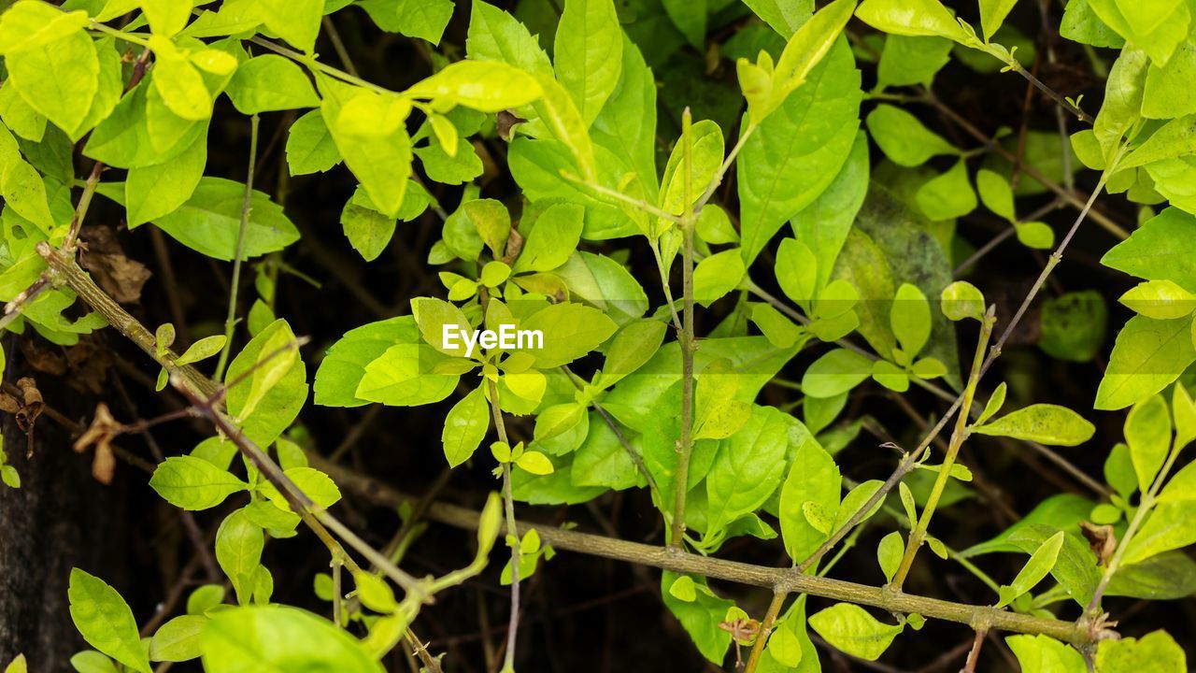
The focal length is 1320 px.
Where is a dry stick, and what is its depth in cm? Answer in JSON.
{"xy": [731, 570], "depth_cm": 57.2}
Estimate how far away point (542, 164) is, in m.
0.574
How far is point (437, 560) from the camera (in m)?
0.804
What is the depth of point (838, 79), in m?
0.591
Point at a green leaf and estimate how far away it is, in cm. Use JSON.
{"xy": [799, 151], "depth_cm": 60.3}
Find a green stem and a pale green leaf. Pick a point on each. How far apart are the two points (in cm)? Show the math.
Green stem: at (684, 345), depth ≈ 51.9 cm
Pale green leaf: at (1042, 425), depth ≈ 53.2 cm
Gap across the image ≈ 14.9 cm
Depth gap = 53.2 - 51.9 = 1.3 cm
Straight-line distance = √(gap across the image² + depth gap²) = √(14.9² + 1.3²) = 15.0 cm
